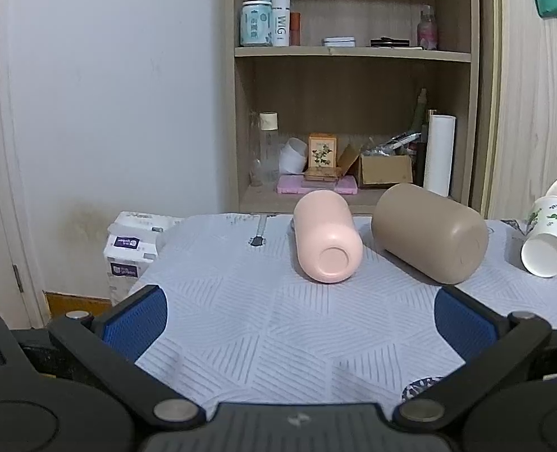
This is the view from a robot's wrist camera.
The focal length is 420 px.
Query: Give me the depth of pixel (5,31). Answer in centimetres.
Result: The z-distance from the camera to pixel (5,31) is 104.4 cm.
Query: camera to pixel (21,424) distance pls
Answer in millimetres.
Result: From the viewpoint of this photo, pixel (21,424) is 53 mm away.
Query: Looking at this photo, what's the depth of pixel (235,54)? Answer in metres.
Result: The camera is separated from pixel (235,54) by 0.746 m.
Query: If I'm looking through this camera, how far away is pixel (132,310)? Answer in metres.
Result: In this image, the depth of pixel (132,310) is roughly 0.120 m.
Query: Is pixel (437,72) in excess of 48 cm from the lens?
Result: Yes
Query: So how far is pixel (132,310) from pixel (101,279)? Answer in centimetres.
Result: The segment joining pixel (132,310) and pixel (101,279) has a length of 139.3 cm.
